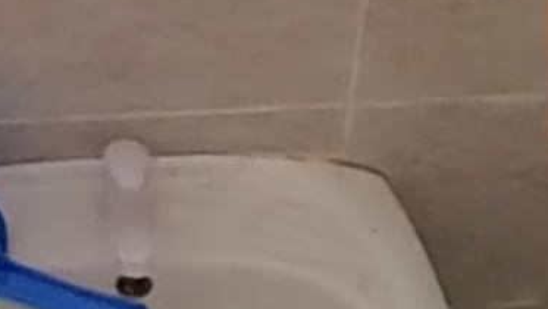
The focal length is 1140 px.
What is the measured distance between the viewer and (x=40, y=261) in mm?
887

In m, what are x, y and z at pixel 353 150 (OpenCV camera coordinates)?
(0.066, -0.003, 0.943)

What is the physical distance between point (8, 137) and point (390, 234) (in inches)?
12.05

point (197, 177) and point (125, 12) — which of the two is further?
point (197, 177)

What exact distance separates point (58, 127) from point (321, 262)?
0.228 meters

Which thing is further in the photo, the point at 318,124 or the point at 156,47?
the point at 318,124

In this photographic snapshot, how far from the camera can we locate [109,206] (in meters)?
0.892

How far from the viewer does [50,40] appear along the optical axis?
0.806 m

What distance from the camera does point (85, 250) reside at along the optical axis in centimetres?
89.3

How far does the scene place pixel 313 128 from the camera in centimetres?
92.2

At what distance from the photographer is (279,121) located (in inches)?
36.00

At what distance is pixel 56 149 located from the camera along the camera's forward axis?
87.3 cm

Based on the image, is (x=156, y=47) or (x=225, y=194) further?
(x=225, y=194)

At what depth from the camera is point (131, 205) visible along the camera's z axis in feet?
2.939

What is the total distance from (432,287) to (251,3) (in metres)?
0.260

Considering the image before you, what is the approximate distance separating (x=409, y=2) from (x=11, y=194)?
13.22 inches

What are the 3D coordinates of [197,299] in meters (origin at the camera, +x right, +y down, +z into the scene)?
(-0.062, 0.117, 0.923)

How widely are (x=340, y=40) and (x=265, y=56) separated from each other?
58 millimetres

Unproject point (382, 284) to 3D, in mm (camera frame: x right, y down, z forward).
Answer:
(83, 99, 868)

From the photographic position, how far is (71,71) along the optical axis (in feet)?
2.739

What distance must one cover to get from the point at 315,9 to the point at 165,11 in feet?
0.354
